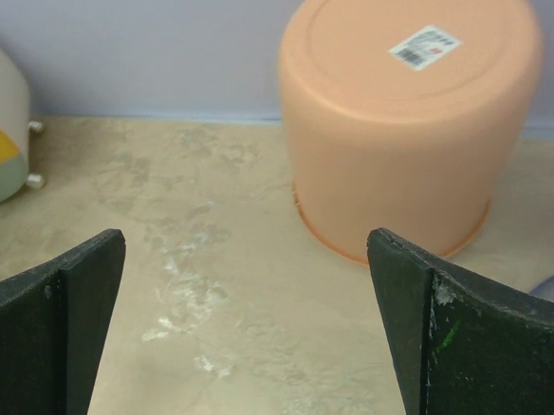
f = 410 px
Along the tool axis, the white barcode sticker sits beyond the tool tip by 0.20 meters.
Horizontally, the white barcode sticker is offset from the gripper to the right.
